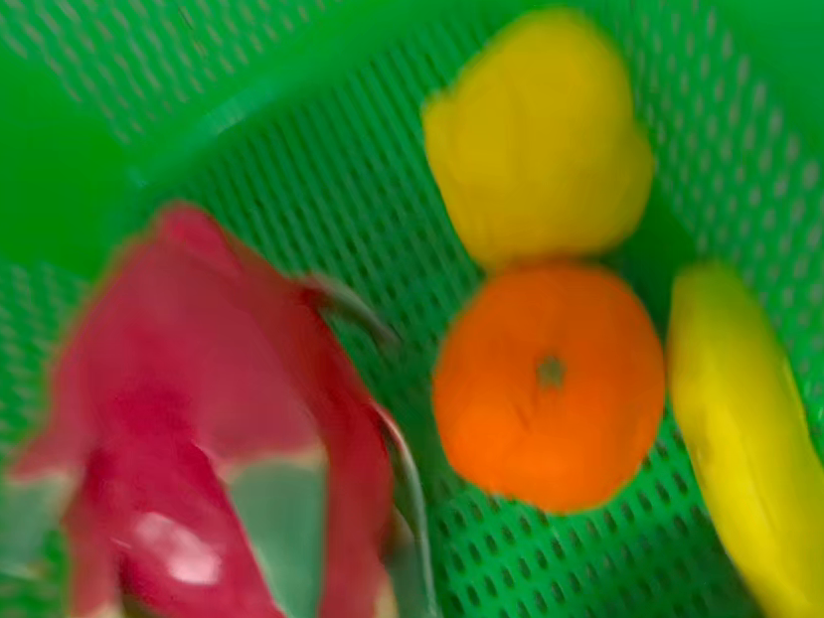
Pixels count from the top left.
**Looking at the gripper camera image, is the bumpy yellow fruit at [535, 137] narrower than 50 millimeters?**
no

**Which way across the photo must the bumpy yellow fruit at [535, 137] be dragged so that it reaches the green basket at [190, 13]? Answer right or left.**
left

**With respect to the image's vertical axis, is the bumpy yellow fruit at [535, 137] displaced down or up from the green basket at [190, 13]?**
down

